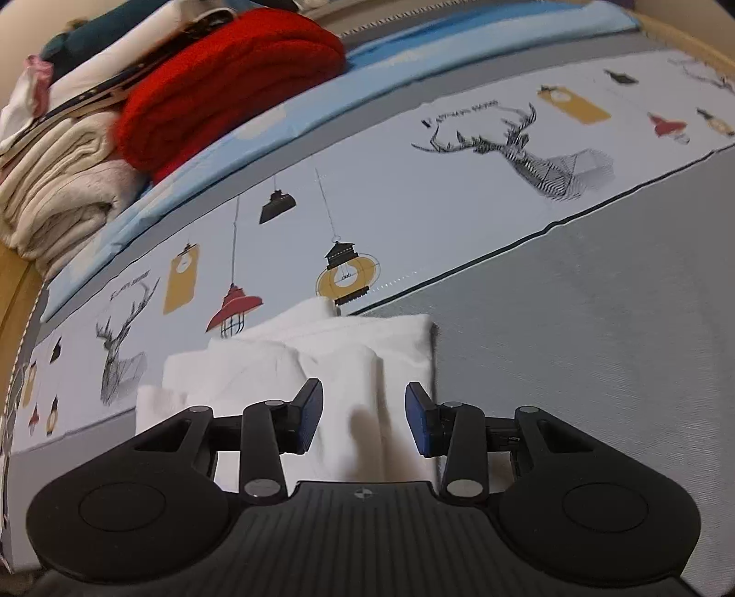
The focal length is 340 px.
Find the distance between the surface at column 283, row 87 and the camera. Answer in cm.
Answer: 64.3 cm
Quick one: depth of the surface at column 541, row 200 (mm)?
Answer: 290 mm
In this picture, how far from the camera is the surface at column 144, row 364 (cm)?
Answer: 37.8 cm
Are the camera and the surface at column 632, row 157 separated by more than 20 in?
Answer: nope
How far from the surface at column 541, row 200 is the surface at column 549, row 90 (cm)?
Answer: 27.2 cm
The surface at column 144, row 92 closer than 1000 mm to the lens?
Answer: yep
